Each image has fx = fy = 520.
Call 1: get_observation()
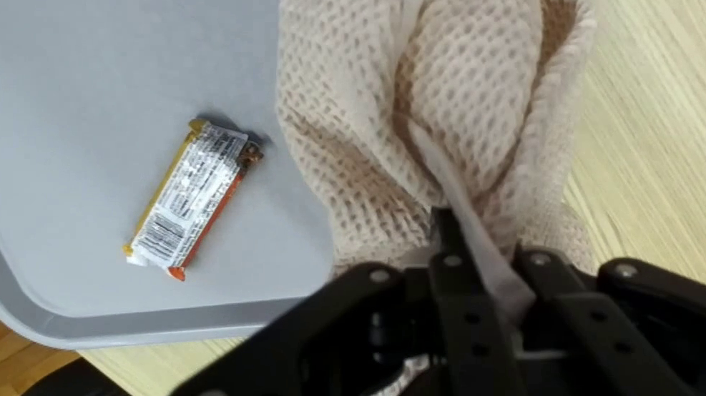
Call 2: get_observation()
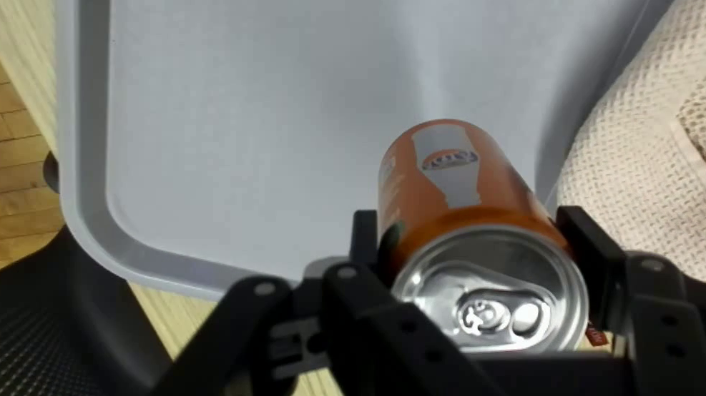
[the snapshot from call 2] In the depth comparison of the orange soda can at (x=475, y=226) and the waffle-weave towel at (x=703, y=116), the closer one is the orange soda can.
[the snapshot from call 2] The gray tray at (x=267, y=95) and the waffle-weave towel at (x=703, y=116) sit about 24cm from each other.
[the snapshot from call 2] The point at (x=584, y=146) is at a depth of 27cm.
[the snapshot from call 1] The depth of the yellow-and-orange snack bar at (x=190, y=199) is 34cm.
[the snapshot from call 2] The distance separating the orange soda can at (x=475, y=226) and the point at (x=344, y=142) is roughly 18cm.
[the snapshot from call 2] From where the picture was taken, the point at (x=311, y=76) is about 29cm away.
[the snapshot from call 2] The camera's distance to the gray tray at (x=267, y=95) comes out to 29cm.
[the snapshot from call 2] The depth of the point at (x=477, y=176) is 15cm.
